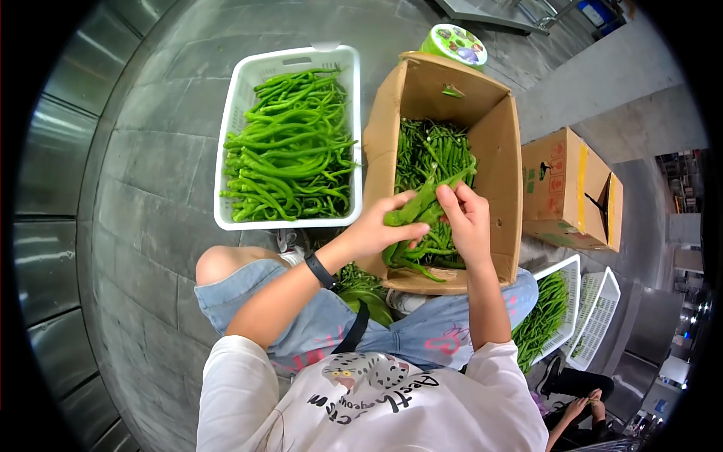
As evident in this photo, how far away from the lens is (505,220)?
0.52 metres

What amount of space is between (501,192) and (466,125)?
0.987ft

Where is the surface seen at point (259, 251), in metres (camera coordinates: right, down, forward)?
(-0.201, 0.036, 0.396)

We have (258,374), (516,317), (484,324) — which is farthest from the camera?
(516,317)

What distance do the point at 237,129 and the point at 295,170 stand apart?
0.947 feet

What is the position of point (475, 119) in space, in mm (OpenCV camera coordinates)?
(353, -366, 627)

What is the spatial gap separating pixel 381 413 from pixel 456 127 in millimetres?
839

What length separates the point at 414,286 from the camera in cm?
44.1

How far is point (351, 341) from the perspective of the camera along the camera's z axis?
1.432ft

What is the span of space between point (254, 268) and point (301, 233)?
1.362 ft

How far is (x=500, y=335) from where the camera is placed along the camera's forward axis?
0.31 metres

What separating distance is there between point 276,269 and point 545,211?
2.396ft

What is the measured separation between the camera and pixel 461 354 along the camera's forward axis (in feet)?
1.44

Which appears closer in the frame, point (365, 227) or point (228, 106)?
point (365, 227)

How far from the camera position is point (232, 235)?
757mm

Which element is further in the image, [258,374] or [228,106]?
[228,106]

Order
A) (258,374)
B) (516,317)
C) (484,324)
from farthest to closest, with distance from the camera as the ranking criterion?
(516,317), (484,324), (258,374)

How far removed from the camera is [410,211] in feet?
0.86

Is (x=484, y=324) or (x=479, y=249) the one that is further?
(x=484, y=324)

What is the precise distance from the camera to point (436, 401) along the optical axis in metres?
0.22

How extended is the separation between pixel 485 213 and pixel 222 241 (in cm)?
84.5

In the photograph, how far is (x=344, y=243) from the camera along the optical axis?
285 mm

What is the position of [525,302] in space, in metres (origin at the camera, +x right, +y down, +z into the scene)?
(0.384, 0.171, 0.445)
